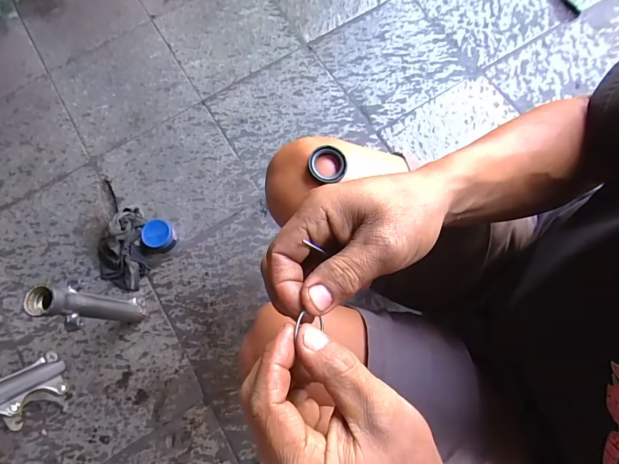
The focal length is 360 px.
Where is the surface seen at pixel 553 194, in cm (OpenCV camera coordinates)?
(22.2, -3.4, 34.0)

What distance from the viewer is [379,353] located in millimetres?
338

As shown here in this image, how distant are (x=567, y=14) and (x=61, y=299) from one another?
1.221 meters

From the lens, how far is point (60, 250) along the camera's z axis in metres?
0.768

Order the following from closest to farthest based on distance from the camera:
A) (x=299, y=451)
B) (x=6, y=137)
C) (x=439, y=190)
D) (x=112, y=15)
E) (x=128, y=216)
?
(x=299, y=451), (x=439, y=190), (x=128, y=216), (x=6, y=137), (x=112, y=15)

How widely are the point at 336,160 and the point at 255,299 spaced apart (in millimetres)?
459

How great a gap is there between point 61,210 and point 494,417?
892 millimetres

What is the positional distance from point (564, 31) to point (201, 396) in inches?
45.42

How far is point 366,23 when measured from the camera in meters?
0.907

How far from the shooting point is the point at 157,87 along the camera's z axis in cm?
87.4

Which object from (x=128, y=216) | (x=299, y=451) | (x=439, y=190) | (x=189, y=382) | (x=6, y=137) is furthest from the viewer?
(x=6, y=137)

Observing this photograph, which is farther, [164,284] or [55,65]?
[55,65]

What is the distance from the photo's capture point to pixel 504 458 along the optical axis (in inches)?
14.77

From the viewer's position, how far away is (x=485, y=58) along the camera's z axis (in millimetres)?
877

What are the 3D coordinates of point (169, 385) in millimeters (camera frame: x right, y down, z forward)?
(-271, 298, 687)

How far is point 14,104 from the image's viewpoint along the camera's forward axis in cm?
87.4

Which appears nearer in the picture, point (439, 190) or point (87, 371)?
point (439, 190)

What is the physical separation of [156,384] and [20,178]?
1.907 ft

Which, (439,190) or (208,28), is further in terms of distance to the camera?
(208,28)

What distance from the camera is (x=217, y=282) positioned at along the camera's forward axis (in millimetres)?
742

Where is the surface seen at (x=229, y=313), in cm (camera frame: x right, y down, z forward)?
(-16.3, 16.5, 72.5)

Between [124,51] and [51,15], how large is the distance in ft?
0.866

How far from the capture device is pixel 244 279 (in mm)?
742
